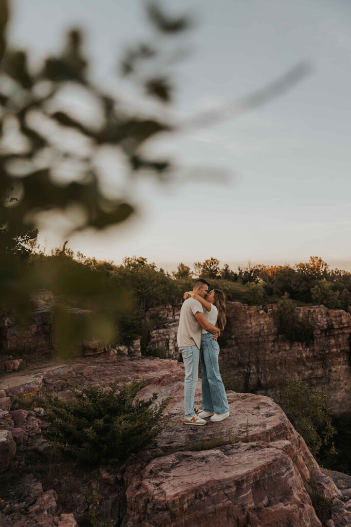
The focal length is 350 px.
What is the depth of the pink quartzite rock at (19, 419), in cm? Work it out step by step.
Edge pixels: (19, 409), (19, 427)
Actual size ≈ 20.0 cm
Apparent size = 427 - 409 = 18 px
Distance from the camera = focal length × actual size / apparent size = 350 × 20.0 / 18 = 388.9 cm
